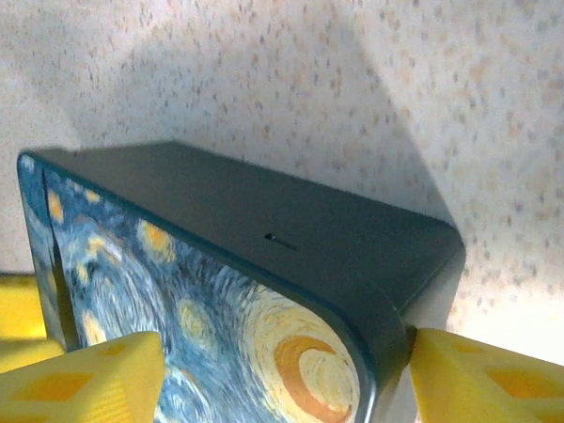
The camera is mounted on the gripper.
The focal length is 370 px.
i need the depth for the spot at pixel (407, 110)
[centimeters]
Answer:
Maybe 12.4 centimeters.
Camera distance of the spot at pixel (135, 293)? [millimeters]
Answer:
Depth: 116 millimeters.
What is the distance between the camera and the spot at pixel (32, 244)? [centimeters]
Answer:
The camera is 16.4 centimeters from the spot at pixel (32, 244).
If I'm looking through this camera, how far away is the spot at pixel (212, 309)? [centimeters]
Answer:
9.3 centimeters.
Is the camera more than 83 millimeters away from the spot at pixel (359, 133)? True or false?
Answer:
True.
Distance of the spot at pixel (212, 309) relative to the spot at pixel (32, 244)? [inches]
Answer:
~4.7 inches
